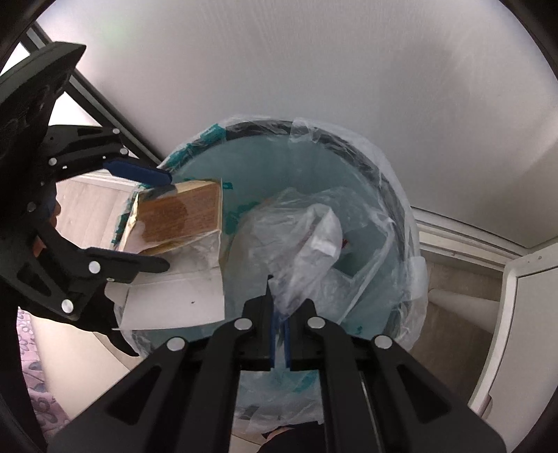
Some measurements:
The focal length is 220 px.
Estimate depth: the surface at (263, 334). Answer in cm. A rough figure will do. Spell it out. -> seven centimetres
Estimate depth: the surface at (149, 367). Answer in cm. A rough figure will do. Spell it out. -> five centimetres
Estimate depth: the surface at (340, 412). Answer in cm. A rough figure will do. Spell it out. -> three centimetres
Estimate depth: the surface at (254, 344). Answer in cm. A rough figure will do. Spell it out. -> seven centimetres
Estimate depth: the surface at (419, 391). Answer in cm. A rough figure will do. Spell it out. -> four centimetres
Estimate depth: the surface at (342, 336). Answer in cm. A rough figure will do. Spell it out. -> six centimetres
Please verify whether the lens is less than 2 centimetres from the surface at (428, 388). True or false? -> false
